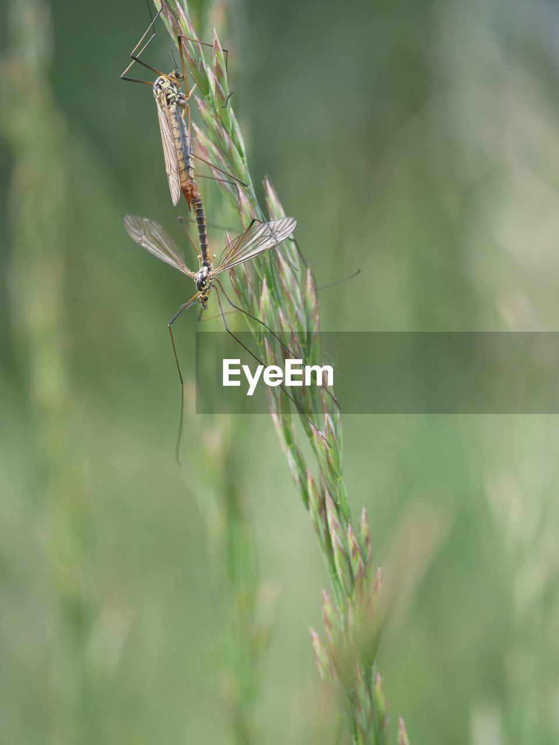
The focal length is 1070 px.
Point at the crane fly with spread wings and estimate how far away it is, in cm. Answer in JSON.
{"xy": [209, 273], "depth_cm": 12.9}
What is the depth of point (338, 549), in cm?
9.8
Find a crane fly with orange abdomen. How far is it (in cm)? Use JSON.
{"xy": [173, 121], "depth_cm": 13.4}
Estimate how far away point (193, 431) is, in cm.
12.2
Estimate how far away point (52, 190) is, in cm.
14.4
